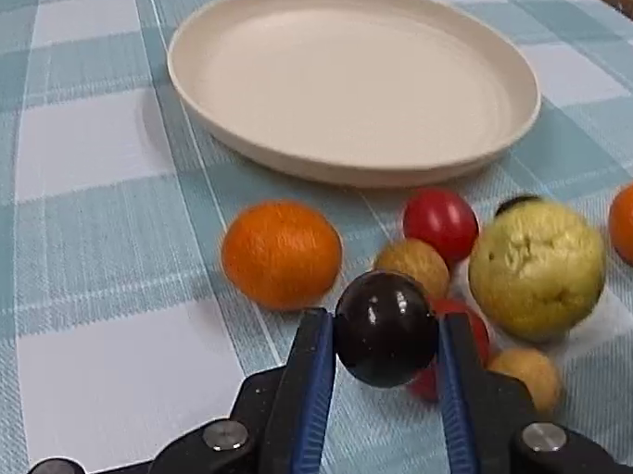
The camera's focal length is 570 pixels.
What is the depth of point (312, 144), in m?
0.268
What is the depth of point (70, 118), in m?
0.262
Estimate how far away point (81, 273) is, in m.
0.192
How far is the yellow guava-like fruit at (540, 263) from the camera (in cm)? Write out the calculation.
Real span ≈ 4.8 cm
Endpoints: (505, 335), (569, 207)
Span in pixels = sqrt((569 - 505)^2 + (335 - 207)^2) = 143 px
Distance = focal length * real span / span in pixels = 570 * 4.8 / 143 = 19.1 cm
